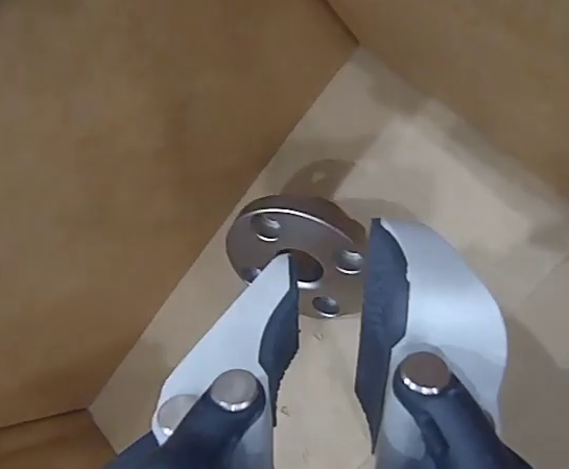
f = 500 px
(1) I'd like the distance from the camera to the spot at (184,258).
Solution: I'd say 0.227 m.
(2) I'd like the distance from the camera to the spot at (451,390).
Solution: I'd say 0.080 m.
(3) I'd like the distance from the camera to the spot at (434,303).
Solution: I'd say 0.097 m.
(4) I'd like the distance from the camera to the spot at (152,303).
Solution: I'd say 0.233 m.
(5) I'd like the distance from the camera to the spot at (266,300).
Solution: I'd say 0.112 m.
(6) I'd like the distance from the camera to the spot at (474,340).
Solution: I'd say 0.092 m.
